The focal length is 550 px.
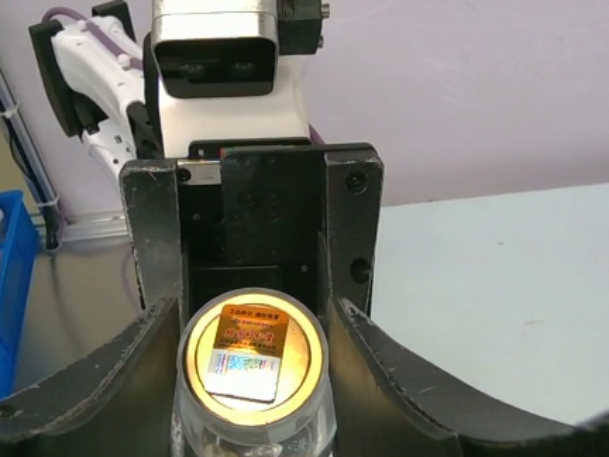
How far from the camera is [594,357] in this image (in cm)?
67.2

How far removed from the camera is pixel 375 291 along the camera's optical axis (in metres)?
0.758

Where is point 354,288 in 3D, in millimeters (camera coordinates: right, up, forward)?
(19, -23, 212)

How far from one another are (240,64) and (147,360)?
123 mm

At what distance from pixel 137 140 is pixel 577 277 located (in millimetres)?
634

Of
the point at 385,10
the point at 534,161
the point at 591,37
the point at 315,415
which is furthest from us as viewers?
the point at 534,161

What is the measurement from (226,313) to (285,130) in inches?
3.87

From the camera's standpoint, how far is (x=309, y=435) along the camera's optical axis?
14.7cm

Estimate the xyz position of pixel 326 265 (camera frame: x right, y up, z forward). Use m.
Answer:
(0.008, -0.014, 0.213)

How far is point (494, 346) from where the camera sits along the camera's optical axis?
68.7 centimetres

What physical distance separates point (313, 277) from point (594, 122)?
80.8cm

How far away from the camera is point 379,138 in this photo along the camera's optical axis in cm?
85.9

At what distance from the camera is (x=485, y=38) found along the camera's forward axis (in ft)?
2.536

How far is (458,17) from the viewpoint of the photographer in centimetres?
74.7

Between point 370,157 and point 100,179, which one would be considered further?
point 100,179

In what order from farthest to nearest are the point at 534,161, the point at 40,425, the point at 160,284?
the point at 534,161
the point at 160,284
the point at 40,425

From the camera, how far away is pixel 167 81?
0.200 m

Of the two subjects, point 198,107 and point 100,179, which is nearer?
point 198,107

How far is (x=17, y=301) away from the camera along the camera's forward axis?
700 millimetres

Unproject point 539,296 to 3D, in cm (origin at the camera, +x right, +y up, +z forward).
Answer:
(30.4, -9.0, 74.3)

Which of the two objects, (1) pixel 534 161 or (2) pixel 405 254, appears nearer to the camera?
(2) pixel 405 254

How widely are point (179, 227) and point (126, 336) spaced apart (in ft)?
0.332

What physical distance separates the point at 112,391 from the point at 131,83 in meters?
0.352
